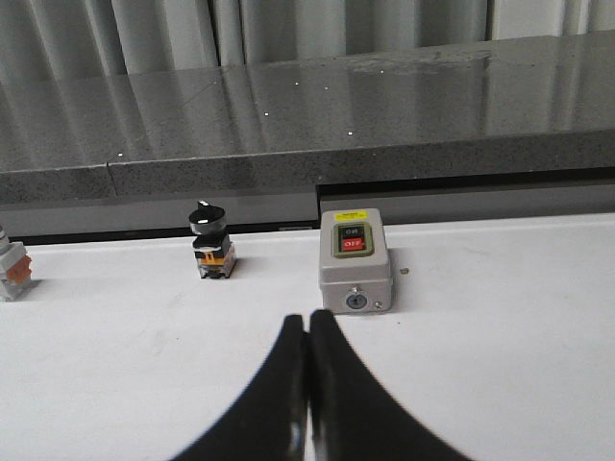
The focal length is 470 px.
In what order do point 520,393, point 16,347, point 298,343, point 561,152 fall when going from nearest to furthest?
point 298,343 → point 520,393 → point 16,347 → point 561,152

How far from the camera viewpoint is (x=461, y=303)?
388 mm

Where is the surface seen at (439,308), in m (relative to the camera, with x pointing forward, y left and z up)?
(0.385, -0.105, -0.072)

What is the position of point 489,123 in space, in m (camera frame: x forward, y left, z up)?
(0.497, -0.187, 0.102)

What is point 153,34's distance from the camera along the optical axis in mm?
1070

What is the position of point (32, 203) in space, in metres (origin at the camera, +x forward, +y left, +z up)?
(0.548, 0.322, 0.020)

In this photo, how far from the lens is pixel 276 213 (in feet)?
1.75

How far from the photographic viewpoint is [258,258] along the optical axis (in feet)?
1.61

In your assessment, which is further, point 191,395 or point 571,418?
point 191,395

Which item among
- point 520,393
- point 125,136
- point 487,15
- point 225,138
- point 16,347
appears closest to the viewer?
point 520,393

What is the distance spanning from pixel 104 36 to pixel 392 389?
1.04 meters

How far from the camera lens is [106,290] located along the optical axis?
0.47m

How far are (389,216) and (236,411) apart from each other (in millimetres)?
457

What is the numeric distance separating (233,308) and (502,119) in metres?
0.34

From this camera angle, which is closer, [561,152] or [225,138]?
[561,152]

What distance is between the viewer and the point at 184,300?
439 mm

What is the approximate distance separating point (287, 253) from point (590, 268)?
28.0 cm

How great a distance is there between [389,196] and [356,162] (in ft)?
0.19

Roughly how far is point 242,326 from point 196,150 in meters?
0.22

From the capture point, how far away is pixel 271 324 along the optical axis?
395 millimetres

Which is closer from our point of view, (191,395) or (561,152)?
(191,395)

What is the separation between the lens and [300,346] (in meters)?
0.09

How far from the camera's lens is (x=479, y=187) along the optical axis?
0.49m
